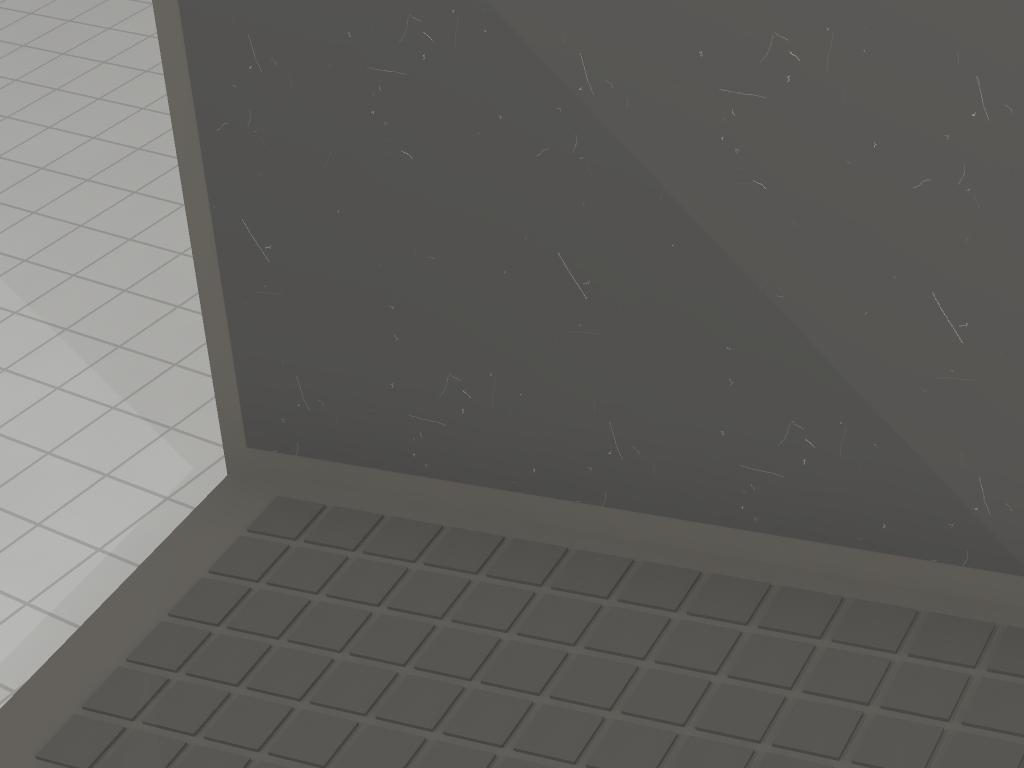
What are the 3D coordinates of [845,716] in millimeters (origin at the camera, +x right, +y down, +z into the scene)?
(76, 76, 497)

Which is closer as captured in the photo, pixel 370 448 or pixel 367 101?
pixel 367 101

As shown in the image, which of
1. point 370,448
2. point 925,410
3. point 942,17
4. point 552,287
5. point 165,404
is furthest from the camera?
point 165,404

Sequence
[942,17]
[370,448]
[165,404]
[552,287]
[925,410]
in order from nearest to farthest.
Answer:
[942,17]
[925,410]
[552,287]
[370,448]
[165,404]

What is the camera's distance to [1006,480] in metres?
0.51

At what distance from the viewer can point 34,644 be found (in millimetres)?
595

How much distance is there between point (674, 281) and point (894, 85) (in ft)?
0.26

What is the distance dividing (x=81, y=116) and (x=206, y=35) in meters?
0.34

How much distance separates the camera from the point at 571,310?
0.55 m

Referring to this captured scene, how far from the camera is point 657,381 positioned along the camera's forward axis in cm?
54.5

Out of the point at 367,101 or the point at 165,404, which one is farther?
the point at 165,404

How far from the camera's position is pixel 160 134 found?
0.87 meters

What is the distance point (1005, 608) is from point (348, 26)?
215 millimetres

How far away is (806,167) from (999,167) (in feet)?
0.15

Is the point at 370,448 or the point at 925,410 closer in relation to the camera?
the point at 925,410

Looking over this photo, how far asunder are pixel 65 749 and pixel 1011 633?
229mm

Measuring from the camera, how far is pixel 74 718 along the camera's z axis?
21.42 inches

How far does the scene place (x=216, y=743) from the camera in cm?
52.8

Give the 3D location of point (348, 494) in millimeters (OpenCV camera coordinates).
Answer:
(-46, 31, 609)

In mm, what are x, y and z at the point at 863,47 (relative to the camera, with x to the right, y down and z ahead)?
(78, -74, 483)

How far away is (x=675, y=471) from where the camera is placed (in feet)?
1.81

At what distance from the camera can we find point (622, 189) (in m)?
0.53

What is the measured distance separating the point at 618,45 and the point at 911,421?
112 mm
